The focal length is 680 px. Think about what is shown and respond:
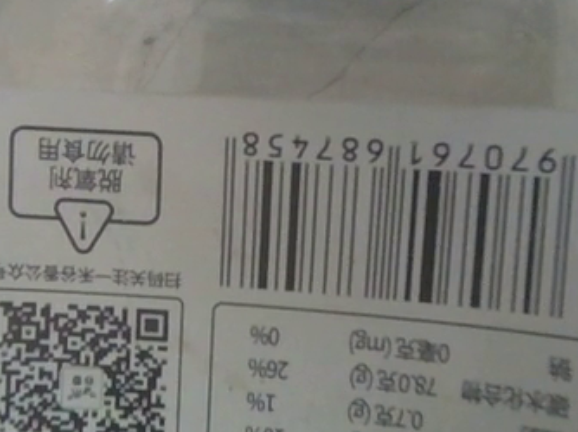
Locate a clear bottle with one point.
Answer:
(310, 204)

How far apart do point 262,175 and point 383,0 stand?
5.8 centimetres

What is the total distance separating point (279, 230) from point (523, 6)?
0.218 feet

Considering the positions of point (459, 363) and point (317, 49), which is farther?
point (317, 49)

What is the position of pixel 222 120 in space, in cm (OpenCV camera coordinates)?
(-0.6, -0.9, 6.0)

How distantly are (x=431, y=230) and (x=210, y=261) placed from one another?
19 millimetres

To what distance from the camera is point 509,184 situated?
5.7cm

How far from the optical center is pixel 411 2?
0.105 meters

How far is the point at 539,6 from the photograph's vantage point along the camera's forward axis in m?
0.103

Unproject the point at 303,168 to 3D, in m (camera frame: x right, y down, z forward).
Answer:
(0.001, -0.004, 0.060)

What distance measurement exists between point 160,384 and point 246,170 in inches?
0.81

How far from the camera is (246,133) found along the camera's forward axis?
0.060 metres

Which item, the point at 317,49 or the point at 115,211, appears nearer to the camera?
the point at 115,211

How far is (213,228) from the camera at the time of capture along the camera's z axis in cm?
5.9

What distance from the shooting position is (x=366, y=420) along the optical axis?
0.196ft

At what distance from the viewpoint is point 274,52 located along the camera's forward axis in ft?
0.357

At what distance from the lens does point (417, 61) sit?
4.17 inches
